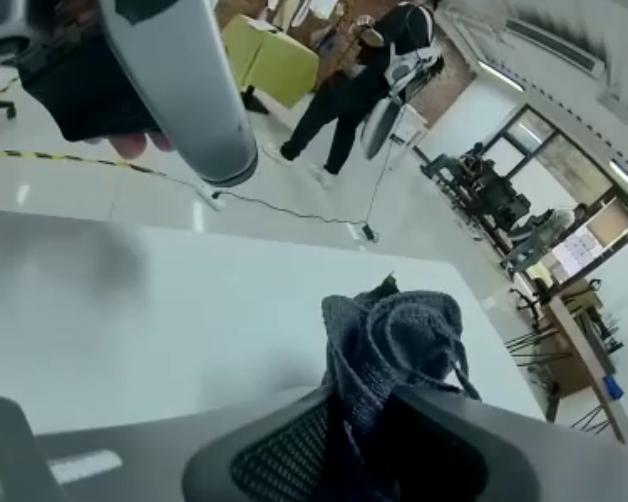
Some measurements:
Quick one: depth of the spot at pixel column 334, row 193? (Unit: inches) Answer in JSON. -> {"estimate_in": 83.1}
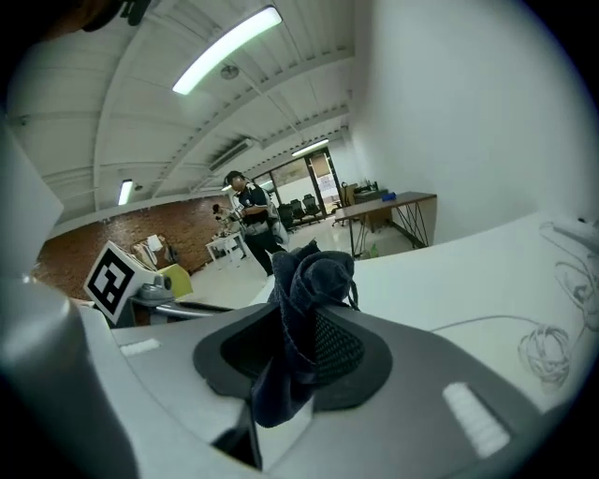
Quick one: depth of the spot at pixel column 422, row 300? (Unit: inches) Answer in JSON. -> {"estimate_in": 8.3}
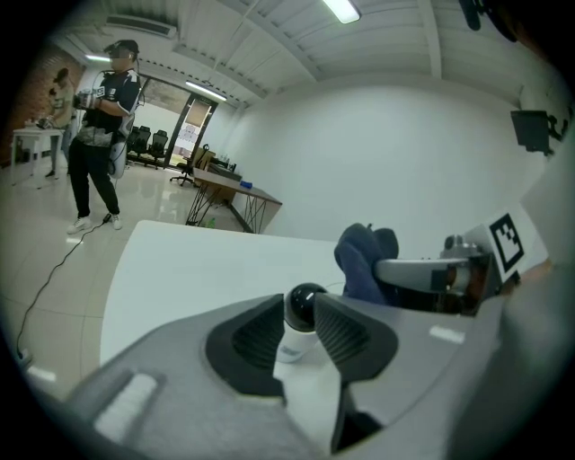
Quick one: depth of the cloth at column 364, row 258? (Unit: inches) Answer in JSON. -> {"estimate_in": 5.2}
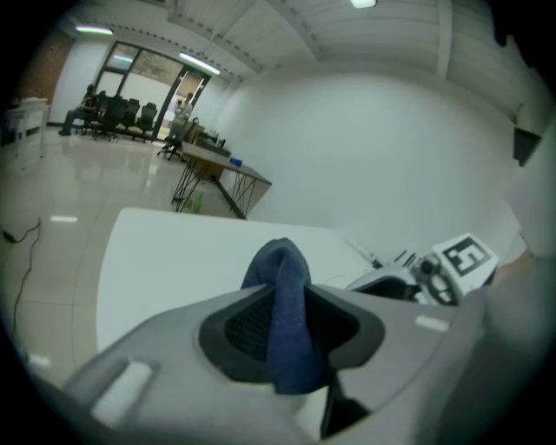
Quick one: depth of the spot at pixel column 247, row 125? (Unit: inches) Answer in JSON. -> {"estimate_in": 80.5}
